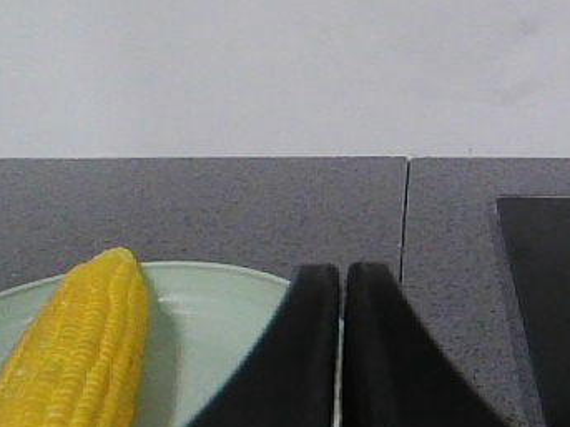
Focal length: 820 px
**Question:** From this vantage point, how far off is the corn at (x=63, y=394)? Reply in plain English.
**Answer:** In this image, the depth of the corn at (x=63, y=394) is roughly 0.306 meters.

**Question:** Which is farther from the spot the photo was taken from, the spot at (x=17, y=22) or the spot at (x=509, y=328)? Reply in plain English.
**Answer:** For the spot at (x=17, y=22) versus the spot at (x=509, y=328), the deeper object is the spot at (x=17, y=22).

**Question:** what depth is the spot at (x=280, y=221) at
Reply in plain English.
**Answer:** The distance from the camera to the spot at (x=280, y=221) comes out to 0.562 meters.

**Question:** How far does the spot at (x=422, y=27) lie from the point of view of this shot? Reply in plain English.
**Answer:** As far as I can tell, the spot at (x=422, y=27) is 0.591 meters from the camera.

